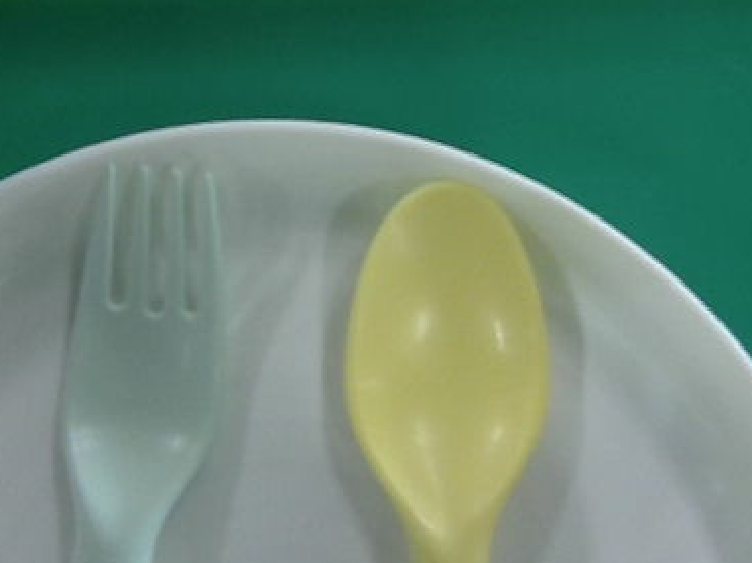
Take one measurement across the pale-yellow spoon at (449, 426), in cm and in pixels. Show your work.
Actual span ≈ 3.1 cm
Opposite edges: (352, 426), (541, 426)
Span in the image = 541 - 352 = 189 px
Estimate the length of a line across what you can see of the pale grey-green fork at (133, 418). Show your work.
Actual span ≈ 2.5 cm
Opposite edges: (63, 417), (216, 420)
Span in the image = √((216 - 63)² + (420 - 417)²) = 153 px
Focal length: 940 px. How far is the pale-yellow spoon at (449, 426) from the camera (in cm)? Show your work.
Distance = focal length × actual span / span in the image = 940 × 3.1 / 189 = 15.4 cm
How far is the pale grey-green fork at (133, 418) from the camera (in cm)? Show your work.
Distance = focal length × actual span / span in the image = 940 × 2.5 / 153 = 15.4 cm
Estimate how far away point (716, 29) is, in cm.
17.7
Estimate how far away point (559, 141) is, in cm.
17.4
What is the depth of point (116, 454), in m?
0.157
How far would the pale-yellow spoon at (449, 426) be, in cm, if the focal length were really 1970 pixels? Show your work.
Distance = focal length × actual span / span in the image = 1970 × 3.1 / 189 = 32.3 cm
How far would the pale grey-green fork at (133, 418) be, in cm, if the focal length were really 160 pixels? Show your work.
Distance = focal length × actual span / span in the image = 160 × 2.5 / 153 = 2.6 cm
